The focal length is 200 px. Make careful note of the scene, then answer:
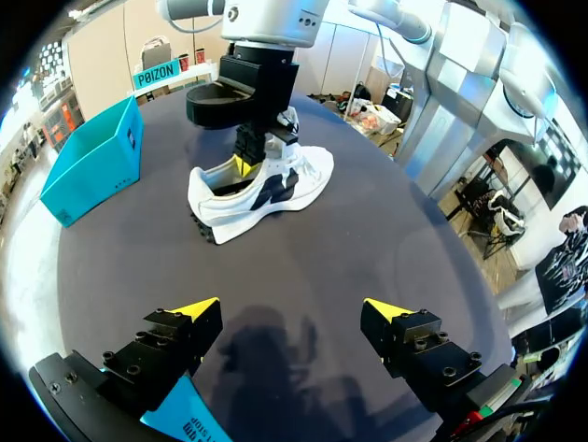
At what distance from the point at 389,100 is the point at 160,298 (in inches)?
112.98

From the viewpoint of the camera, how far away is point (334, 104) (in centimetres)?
244.0

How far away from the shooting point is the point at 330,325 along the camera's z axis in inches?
10.15

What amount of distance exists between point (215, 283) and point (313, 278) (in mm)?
152

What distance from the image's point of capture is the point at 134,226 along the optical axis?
0.303 meters

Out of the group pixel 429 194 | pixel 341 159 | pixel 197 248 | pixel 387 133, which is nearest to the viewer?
pixel 197 248

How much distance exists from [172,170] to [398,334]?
49.6 cm

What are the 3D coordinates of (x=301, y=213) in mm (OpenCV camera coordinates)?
(13, -14, 362)

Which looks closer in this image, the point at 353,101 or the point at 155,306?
the point at 155,306

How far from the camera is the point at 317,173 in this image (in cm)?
35.6

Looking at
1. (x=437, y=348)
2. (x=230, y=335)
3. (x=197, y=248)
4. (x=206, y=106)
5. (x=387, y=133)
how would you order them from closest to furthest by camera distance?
(x=437, y=348) → (x=206, y=106) → (x=230, y=335) → (x=197, y=248) → (x=387, y=133)

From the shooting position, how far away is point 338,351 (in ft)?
0.773

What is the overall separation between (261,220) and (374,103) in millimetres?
3045

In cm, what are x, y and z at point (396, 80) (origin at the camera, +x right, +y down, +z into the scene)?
(141.9, -196.7, 196.1)

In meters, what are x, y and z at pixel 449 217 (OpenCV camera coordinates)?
(1.071, -0.036, 1.053)

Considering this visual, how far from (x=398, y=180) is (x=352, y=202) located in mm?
179

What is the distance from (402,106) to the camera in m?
1.920

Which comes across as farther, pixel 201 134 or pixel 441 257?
pixel 201 134

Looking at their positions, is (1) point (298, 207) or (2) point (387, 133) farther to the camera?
(2) point (387, 133)

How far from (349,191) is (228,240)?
266mm

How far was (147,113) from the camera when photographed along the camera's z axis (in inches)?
22.38

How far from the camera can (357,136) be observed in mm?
548

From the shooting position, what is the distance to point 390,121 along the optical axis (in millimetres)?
1930
